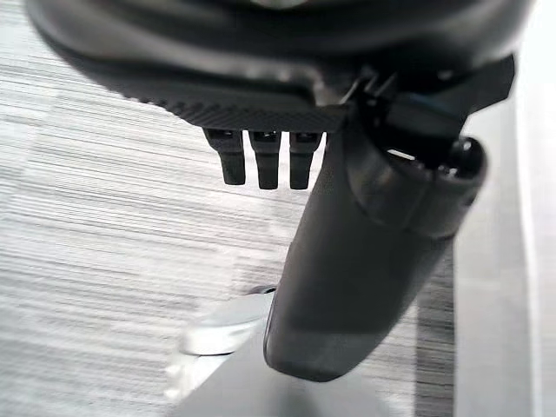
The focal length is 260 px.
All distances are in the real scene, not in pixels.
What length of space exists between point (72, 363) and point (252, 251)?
37.0 centimetres

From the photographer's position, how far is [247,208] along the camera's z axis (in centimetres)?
56.1

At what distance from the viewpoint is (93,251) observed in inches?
20.08

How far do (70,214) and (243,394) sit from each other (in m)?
0.57

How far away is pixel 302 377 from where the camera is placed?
114 millimetres

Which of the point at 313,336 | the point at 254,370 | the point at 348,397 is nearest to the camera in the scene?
the point at 313,336

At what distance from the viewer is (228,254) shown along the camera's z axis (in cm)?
53.3

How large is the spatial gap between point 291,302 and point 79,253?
585mm

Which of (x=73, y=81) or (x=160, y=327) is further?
(x=73, y=81)

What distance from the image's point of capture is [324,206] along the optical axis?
0.07 m

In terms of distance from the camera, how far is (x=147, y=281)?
19.95 inches

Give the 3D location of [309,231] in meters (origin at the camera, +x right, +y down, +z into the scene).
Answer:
(0.005, 0.004, 0.075)

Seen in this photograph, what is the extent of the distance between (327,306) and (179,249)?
0.50m

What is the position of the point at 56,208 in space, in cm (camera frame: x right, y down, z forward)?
(-46.6, -1.9, 52.2)

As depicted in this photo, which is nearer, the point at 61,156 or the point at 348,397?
the point at 348,397

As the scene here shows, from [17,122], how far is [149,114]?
0.891 ft

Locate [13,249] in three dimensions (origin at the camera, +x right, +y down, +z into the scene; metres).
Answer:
(-0.527, 0.059, 0.495)

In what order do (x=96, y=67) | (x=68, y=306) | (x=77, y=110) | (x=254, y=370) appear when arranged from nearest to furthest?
(x=96, y=67) < (x=254, y=370) < (x=68, y=306) < (x=77, y=110)

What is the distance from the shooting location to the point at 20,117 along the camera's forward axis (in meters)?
0.56

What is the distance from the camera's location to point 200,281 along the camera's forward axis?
1.688 feet

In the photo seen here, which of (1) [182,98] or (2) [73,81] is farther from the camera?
(2) [73,81]

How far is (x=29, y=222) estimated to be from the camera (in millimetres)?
510

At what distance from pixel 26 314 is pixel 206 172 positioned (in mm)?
416
